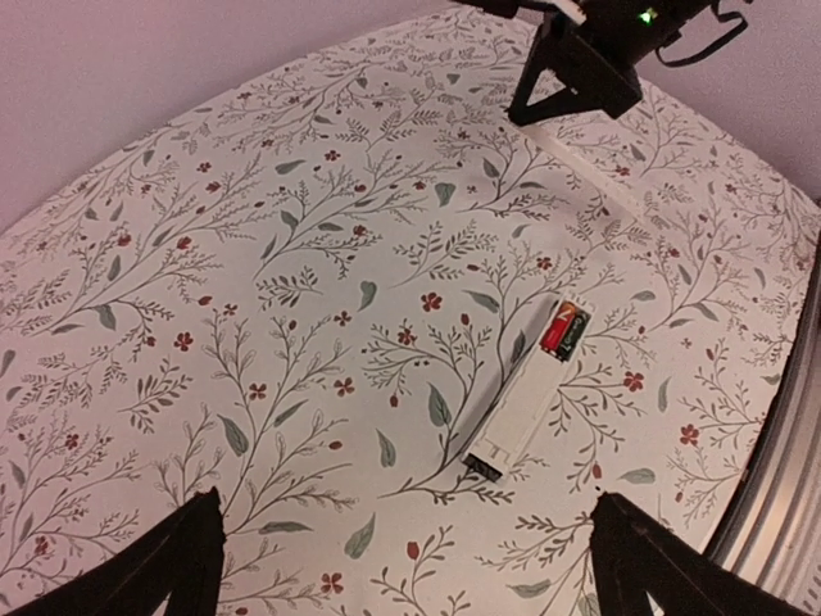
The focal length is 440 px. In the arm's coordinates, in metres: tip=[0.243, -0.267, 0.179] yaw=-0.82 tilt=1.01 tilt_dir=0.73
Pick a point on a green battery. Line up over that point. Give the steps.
Green battery: at (574, 333)
Spot straight below the gripper: (398, 541)
Gap right in the image: about 0.123 m
Gap up in the image: about 0.134 m
Image right, in the arm's axes = (cos(yaw), sin(yaw)) = (cos(-0.82), sin(-0.82)) = (0.682, -0.731)
Image up, in the arm's axes = (-sin(yaw), cos(yaw)) = (0.731, 0.682)
Move = gap right * image right + gap up * image up = 0.123 * (0.682, -0.731) + 0.134 * (0.731, 0.682) = (0.182, 0.001) m
New position = tip + move = (0.243, -0.267) + (0.182, 0.001) = (0.425, -0.266) m
Length of the move = sqrt(0.182^2 + 0.001^2) = 0.182 m
Lined up already (within 0.02 m)? 0.182 >= 0.02, so no
